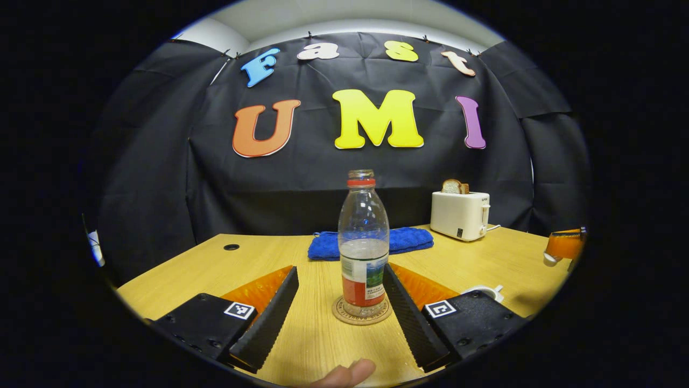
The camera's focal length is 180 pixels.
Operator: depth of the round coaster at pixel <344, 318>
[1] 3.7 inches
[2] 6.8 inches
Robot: [2]
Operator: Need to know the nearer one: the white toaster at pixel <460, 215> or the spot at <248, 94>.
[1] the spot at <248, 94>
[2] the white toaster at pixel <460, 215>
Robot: [2]
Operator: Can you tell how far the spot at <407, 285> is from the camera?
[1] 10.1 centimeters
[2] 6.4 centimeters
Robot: [1]
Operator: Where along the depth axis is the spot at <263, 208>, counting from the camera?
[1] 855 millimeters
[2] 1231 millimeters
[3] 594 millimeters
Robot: [3]
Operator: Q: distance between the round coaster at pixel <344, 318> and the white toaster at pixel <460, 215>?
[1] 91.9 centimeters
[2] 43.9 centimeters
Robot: [2]
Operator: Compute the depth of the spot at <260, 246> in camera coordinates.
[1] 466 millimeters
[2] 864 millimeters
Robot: [1]
